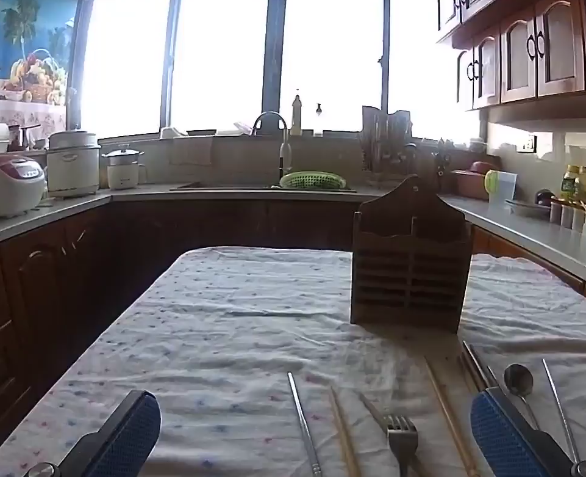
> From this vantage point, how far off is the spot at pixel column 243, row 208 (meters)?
Approx. 1.511 m
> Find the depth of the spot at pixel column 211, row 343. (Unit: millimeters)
Approx. 400 mm
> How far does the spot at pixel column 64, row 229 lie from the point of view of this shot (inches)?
Approx. 46.6 in
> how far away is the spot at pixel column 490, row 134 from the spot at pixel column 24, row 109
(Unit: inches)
Approx. 107.9 in
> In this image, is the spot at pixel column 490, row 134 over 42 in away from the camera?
Yes
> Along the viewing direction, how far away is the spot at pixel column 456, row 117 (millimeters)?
Approx. 2063 mm
